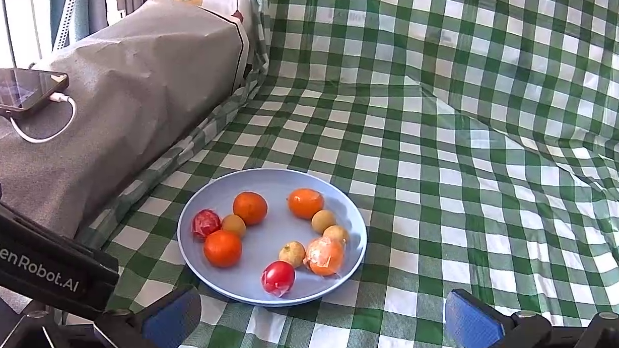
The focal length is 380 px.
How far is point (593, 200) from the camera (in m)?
0.51
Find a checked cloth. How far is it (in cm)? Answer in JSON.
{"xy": [503, 115], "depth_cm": 65.6}
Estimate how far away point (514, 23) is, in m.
0.58
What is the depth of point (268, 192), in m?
0.45
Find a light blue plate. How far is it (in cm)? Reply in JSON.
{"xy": [272, 180], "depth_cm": 46.1}
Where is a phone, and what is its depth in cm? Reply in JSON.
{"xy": [9, 90], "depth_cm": 28.3}
